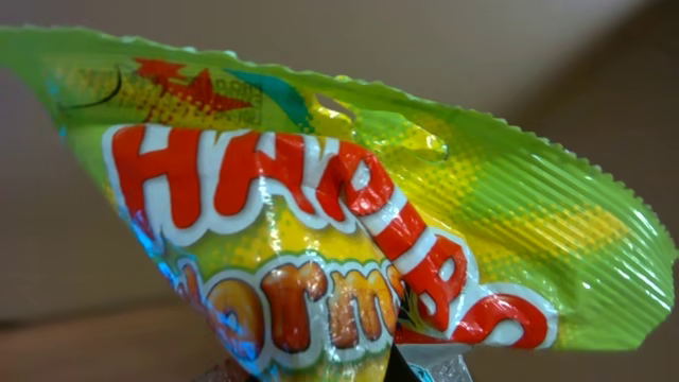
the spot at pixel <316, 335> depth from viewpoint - 6.1 cm
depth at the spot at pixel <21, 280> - 22.3 cm
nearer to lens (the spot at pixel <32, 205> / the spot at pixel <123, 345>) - the spot at pixel <32, 205>
